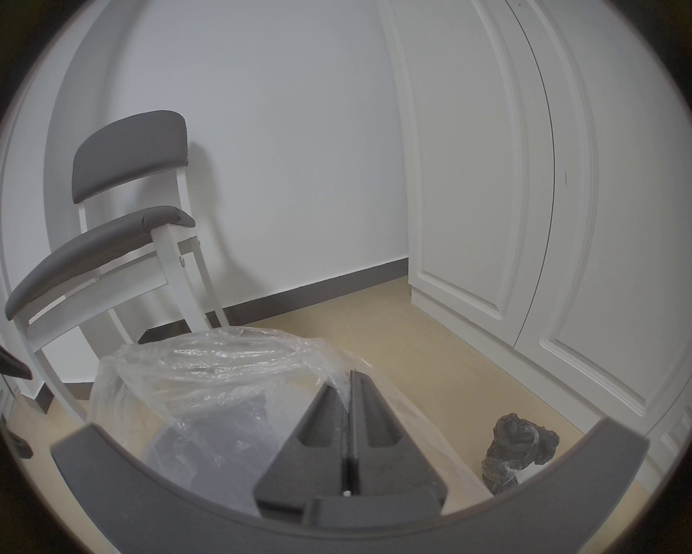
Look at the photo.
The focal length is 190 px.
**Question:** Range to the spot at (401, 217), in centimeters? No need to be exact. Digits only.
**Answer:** 80

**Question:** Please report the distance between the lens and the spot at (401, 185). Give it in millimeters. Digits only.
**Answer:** 745

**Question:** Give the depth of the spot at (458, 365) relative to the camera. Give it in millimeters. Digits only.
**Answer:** 406

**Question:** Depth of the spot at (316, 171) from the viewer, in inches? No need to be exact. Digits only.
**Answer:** 24

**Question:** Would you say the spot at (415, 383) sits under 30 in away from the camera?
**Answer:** Yes.

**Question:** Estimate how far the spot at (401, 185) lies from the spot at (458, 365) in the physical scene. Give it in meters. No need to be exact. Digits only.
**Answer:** 0.71

